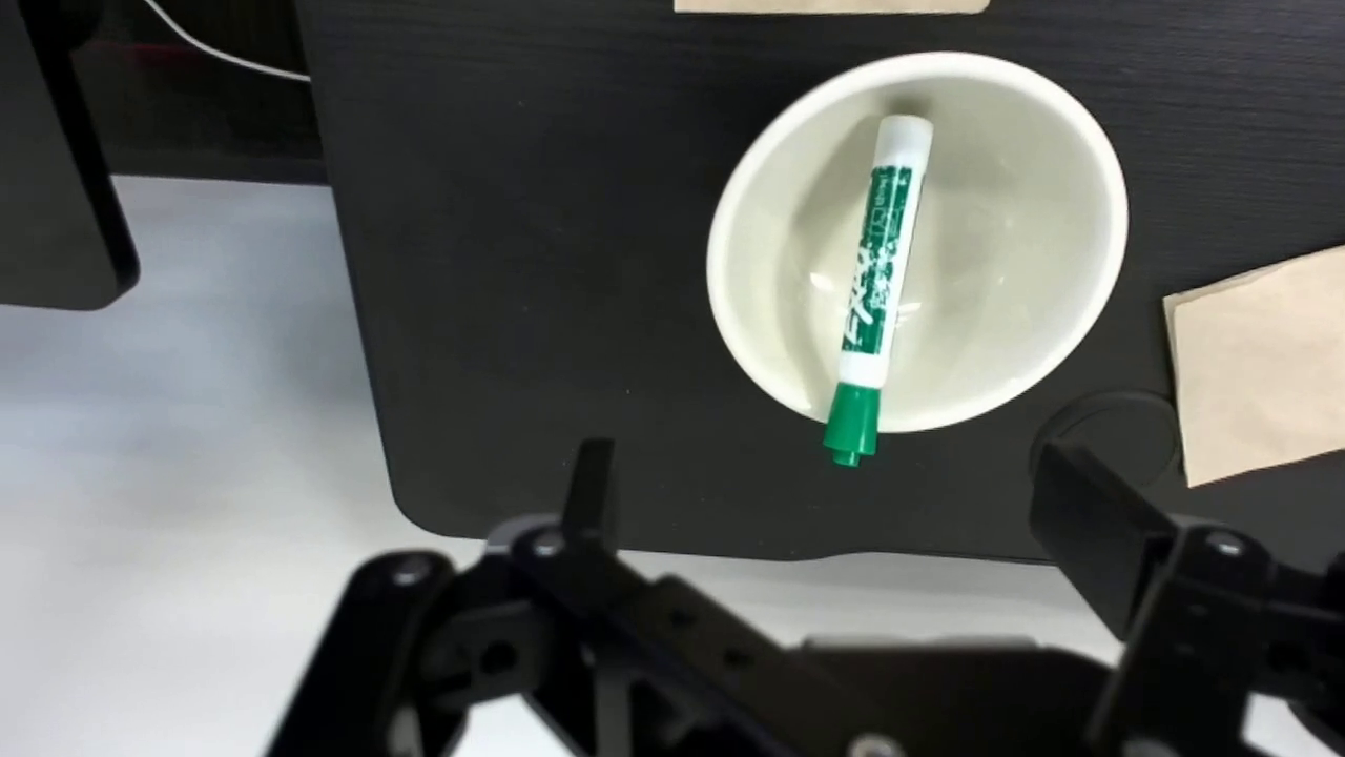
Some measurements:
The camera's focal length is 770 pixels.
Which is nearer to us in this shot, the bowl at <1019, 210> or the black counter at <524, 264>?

The bowl, by the look of it.

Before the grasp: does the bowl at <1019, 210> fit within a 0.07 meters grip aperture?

no

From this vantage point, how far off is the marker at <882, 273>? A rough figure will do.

10 inches or so.

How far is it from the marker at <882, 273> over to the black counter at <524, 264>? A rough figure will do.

About 6 inches apart.

